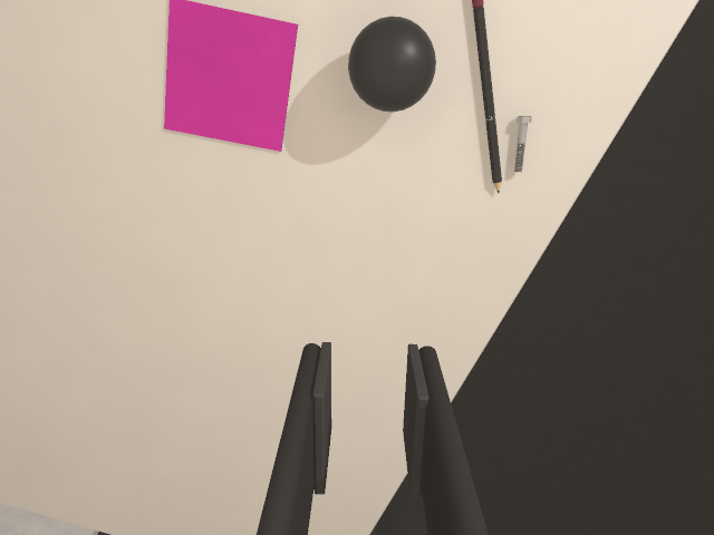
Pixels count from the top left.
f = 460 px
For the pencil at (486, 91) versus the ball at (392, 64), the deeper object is the pencil.
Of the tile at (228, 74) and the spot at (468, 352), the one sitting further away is the spot at (468, 352).
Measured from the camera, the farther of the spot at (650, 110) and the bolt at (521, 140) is the spot at (650, 110).
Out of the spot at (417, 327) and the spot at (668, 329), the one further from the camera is the spot at (668, 329).
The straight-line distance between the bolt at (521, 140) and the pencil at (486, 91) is 0.04 m.
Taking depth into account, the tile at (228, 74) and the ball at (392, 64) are 0.12 m apart.
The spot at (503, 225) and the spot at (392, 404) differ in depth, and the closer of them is the spot at (503, 225).
